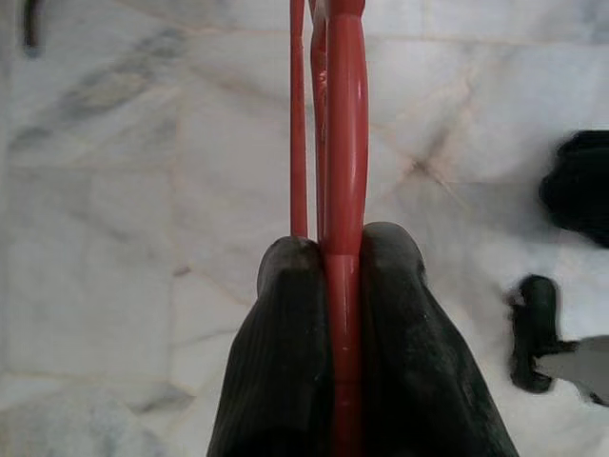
Estimate depth: the surface at <324, 338>. (in centimeters) Roughly is fine. Don't use digits.

six centimetres

Which is closer: the surface at <365, 326>, the surface at <520, 372>?

the surface at <365, 326>

What distance is the surface at <158, 177> from the camera at (centimeters)? Roughly is fine. Don't use digits.

sixty-six centimetres

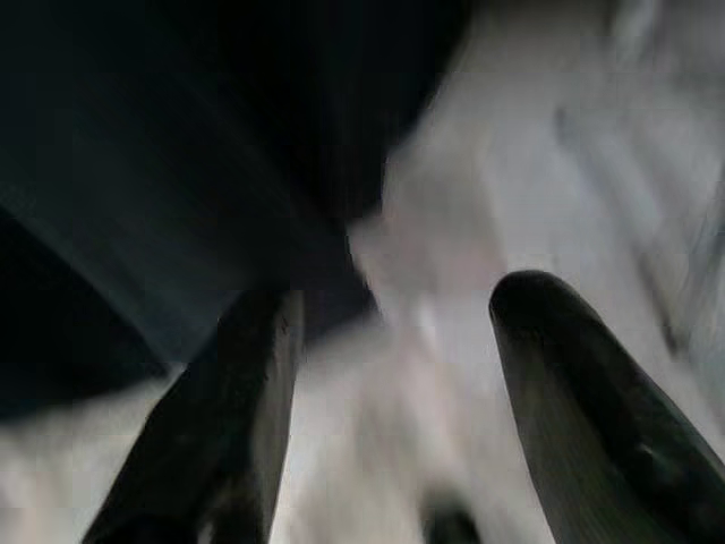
Estimate depth: the surface at <450, 478>. (in centimeters) Roughly is fine. Don't use digits.

sixty-one centimetres

Which is closer: the surface at <449, 409>, the surface at <587, 79>?

the surface at <449, 409>

What distance is the surface at <390, 357> from the camera at (centimeters)? Roughly is fine. Don't use digits.

sixty-five centimetres

